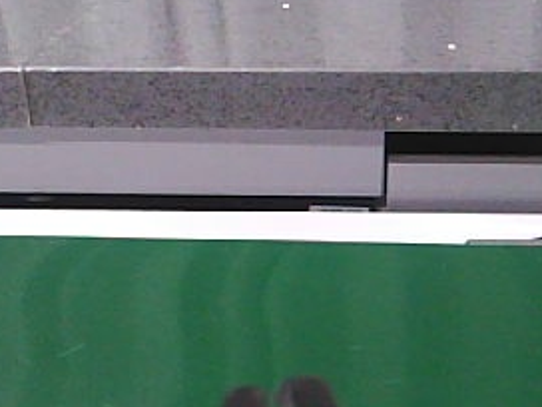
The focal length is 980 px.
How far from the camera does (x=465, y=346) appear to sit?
1.173 feet

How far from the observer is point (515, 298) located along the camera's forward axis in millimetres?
387

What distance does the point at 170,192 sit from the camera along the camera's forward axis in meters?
0.64

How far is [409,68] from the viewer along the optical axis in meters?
0.58

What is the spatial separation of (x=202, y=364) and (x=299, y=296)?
2.29 inches

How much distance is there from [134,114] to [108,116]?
16 mm

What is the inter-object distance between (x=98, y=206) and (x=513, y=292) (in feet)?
1.09

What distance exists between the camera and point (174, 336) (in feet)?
1.21

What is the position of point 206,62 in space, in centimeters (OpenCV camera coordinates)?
(-4.0, -8.6, 60.2)

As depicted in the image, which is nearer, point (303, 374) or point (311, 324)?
point (303, 374)

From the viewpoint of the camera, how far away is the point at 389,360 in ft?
1.15

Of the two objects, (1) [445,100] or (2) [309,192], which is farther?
(2) [309,192]

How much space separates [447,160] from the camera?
0.61 metres

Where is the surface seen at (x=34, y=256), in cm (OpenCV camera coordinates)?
(-10.3, 2.3, 42.7)

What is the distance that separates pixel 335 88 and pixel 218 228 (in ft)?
0.37

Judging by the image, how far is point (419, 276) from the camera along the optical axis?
0.40 metres

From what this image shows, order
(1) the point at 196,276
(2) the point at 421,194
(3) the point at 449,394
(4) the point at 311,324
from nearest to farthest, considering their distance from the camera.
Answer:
1. (3) the point at 449,394
2. (4) the point at 311,324
3. (1) the point at 196,276
4. (2) the point at 421,194

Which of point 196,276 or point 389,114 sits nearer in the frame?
point 196,276

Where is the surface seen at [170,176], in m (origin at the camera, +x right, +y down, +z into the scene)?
(-0.065, -0.017, 0.632)

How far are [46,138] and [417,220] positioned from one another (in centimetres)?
24.1

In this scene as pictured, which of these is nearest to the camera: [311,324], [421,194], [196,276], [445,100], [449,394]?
[449,394]

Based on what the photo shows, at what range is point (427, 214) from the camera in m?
0.62

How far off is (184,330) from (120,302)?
0.112 ft
